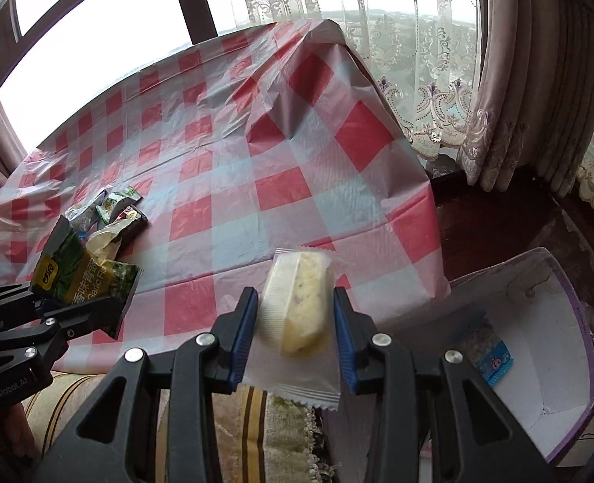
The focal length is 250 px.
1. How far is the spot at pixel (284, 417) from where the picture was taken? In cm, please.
13.4 centimetres.
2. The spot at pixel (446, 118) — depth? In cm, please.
Somewhere near 82.5 centimetres.
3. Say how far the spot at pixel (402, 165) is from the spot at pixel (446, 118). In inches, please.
That's roughly 37.1 inches.
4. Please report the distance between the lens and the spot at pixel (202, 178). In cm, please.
The camera is 31.5 centimetres from the spot at pixel (202, 178).
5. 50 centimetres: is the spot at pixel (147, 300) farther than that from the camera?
no
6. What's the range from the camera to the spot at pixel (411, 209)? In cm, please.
It's roughly 20.6 centimetres from the lens.
